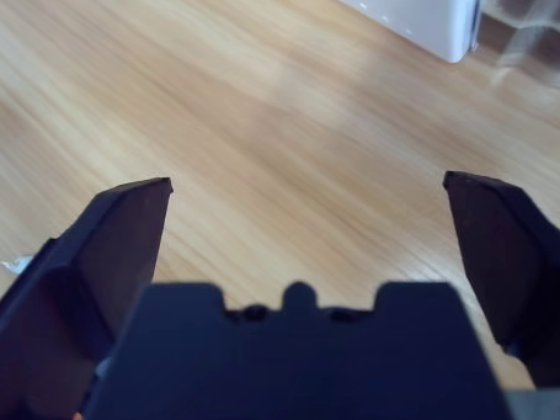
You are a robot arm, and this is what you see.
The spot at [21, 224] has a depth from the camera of 32.1 cm.
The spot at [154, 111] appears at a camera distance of 24.1 cm.
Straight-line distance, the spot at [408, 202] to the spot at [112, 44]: 21.7 cm.
